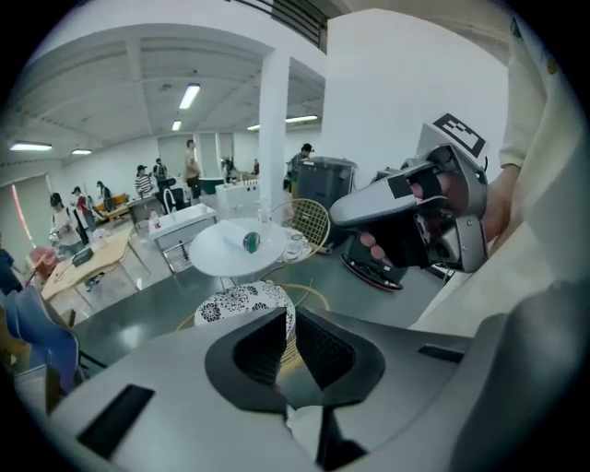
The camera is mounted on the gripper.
Locate a round white table with one point.
(x=222, y=253)
Which is farther out, the black-and-white flowered cushion or the spot at pixel (x=334, y=181)?
the spot at pixel (x=334, y=181)
